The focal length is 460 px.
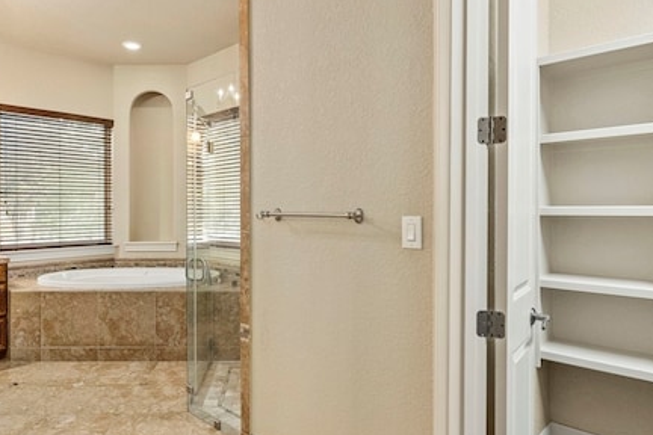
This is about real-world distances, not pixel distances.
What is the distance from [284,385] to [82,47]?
12.9 feet

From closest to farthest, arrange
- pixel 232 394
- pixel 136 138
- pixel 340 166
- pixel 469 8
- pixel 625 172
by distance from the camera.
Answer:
pixel 469 8, pixel 340 166, pixel 625 172, pixel 232 394, pixel 136 138

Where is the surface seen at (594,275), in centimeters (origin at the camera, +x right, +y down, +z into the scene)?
(131, 28, 245)

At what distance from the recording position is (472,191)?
149 cm

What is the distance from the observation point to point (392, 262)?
1.72 m

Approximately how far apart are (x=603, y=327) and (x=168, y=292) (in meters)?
2.92

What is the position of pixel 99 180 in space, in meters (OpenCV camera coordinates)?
(-2.52, -0.41, 4.86)

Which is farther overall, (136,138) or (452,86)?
(136,138)

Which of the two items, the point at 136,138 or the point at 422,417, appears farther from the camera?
the point at 136,138

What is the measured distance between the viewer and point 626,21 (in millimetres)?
2335

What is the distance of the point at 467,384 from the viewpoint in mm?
1504

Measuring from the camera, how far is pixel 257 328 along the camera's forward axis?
7.25 ft

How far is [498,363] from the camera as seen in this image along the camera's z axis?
151cm

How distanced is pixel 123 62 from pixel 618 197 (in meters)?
4.62

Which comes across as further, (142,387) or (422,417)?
(142,387)

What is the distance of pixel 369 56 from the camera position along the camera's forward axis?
1.77 m

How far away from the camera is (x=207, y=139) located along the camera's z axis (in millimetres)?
2870

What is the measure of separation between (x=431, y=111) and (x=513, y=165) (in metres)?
0.31

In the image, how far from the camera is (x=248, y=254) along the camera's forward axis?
2.23 m

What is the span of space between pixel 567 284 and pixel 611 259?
29 cm

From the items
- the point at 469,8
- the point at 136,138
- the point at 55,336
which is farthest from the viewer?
the point at 136,138

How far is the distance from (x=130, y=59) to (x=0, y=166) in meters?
1.70

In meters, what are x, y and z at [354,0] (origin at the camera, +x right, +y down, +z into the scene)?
(0.10, -0.85, 1.82)
